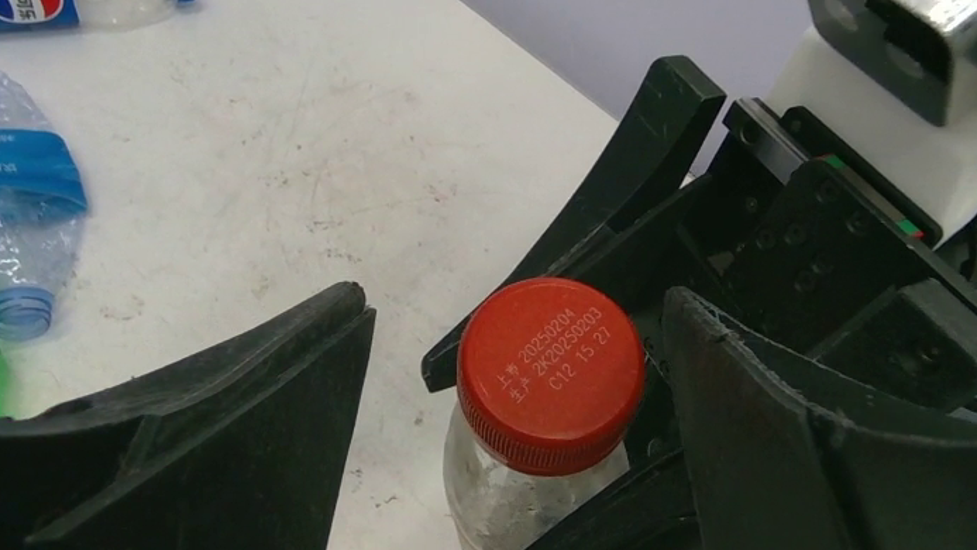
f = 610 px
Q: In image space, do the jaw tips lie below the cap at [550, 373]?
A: no
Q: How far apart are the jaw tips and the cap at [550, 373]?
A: 3.2cm
